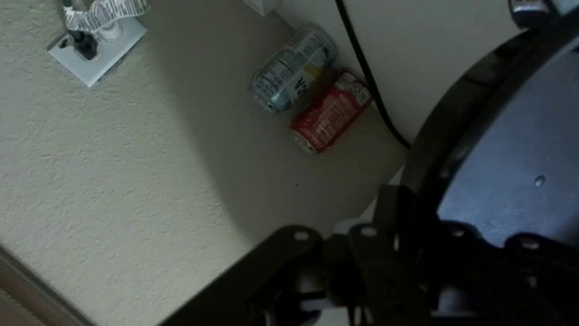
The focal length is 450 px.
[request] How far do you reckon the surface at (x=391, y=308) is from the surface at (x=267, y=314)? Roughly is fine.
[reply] 0.03 m.
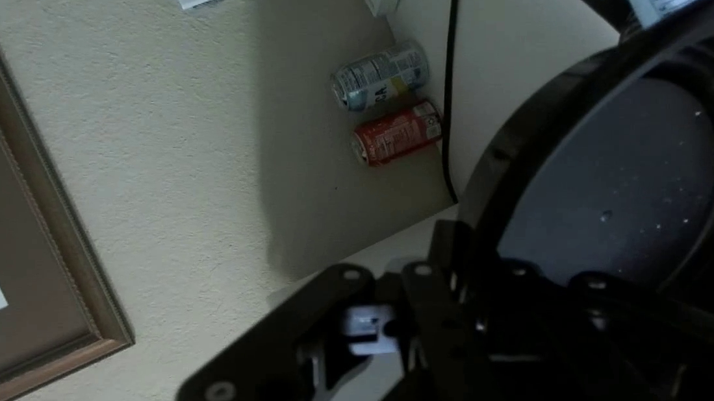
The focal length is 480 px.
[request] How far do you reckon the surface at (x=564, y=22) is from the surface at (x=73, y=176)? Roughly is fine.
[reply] 0.55 m.
